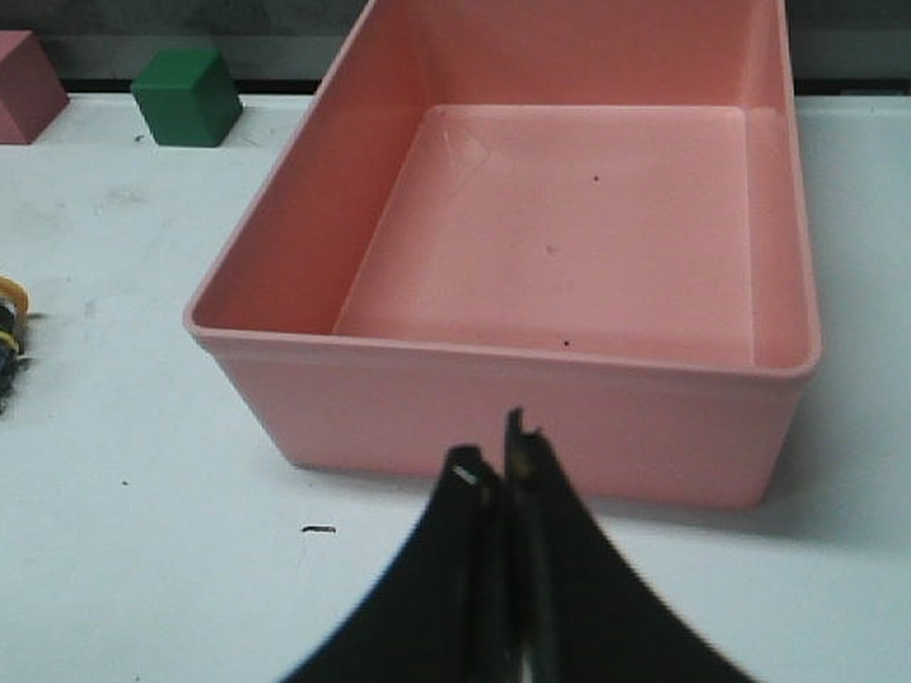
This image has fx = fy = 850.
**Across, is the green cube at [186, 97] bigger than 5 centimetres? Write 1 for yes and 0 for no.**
1

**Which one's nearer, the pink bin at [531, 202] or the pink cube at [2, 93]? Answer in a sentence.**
Checking the pink bin at [531, 202] against the pink cube at [2, 93], the one with less depth is the pink bin.

